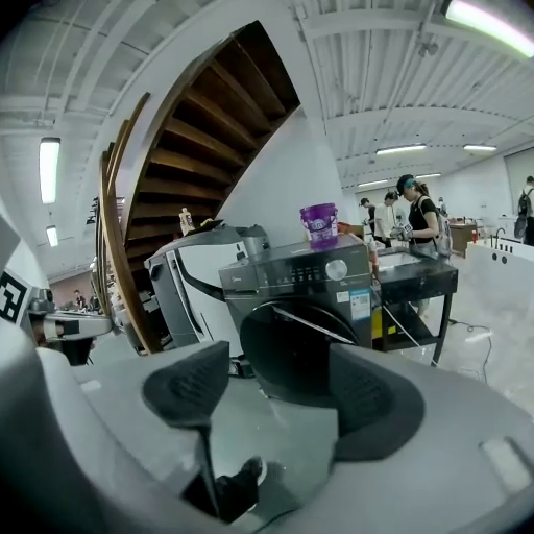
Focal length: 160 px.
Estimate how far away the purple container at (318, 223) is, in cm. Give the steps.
Actual span ≈ 14.0 cm
Edge pixels: (305, 228), (337, 224)
Apparent span = √((337 - 305)² + (228 - 224)²) = 32 px
Distance = focal length · actual span / apparent span = 160 · 14.0 / 32 = 70.0 cm
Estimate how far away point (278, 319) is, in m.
0.533
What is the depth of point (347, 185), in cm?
419.0
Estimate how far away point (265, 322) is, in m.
0.564
